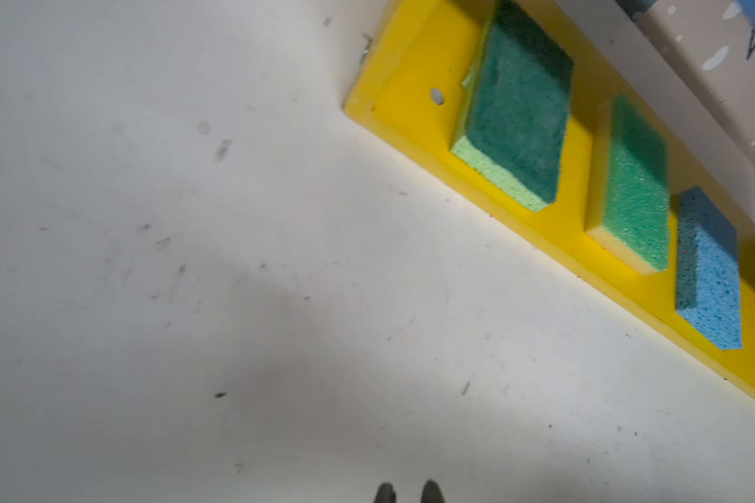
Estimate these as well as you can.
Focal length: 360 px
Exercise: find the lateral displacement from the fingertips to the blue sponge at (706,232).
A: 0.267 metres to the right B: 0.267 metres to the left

A: 0.267 metres to the right

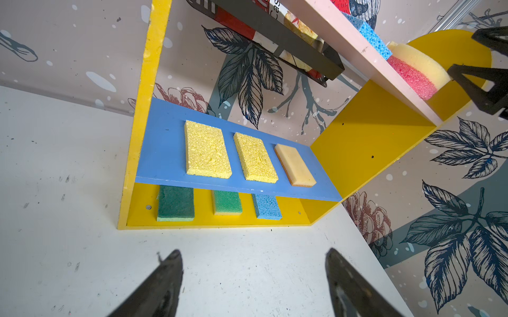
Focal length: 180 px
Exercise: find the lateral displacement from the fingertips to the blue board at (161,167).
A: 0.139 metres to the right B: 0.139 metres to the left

B: 0.139 metres to the left

